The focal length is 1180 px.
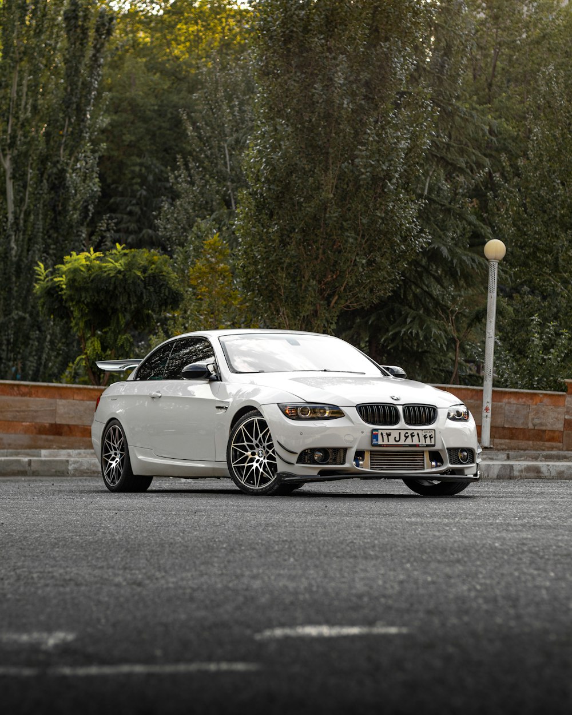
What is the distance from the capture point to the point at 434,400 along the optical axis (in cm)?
1022

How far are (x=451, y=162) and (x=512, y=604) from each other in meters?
27.8

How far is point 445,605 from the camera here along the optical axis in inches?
164

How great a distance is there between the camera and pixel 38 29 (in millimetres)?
30516

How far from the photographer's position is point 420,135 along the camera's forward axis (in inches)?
957

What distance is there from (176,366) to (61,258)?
18.2 m

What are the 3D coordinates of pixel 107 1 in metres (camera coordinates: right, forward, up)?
(-8.44, 55.69, 16.81)

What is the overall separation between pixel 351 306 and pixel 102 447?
1295cm

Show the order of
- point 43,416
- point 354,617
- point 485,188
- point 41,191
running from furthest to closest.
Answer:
point 485,188 > point 41,191 > point 43,416 > point 354,617

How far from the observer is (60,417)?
17656 millimetres

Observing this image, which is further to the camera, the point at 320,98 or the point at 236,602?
the point at 320,98

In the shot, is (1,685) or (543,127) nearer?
(1,685)

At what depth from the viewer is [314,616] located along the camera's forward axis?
13.0ft

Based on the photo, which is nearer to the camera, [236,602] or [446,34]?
[236,602]

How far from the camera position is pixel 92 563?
5.48 meters

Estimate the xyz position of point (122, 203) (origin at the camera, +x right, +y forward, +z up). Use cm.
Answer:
(-696, 5028, 655)

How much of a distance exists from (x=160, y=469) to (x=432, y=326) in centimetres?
1724

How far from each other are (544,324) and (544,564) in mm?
27815

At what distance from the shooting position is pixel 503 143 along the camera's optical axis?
37.9 meters

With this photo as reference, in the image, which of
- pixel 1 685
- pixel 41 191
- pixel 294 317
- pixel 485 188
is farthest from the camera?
pixel 485 188

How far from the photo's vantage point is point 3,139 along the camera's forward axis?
29.8m

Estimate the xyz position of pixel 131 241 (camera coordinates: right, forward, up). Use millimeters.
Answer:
(-6421, 49125, 4825)

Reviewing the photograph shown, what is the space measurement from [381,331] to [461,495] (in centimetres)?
1807
